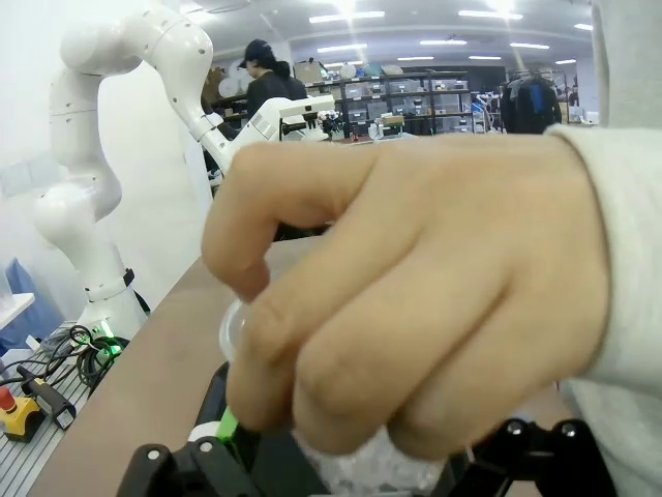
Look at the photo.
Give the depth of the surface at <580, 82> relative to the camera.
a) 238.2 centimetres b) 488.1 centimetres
b
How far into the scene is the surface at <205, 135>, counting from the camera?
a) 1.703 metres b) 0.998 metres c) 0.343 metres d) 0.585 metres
d
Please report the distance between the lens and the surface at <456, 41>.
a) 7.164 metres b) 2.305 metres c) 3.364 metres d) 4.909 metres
d
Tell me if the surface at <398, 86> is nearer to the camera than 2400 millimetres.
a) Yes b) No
b
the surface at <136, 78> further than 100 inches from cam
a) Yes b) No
b
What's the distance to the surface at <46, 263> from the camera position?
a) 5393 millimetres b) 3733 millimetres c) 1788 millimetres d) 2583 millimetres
c
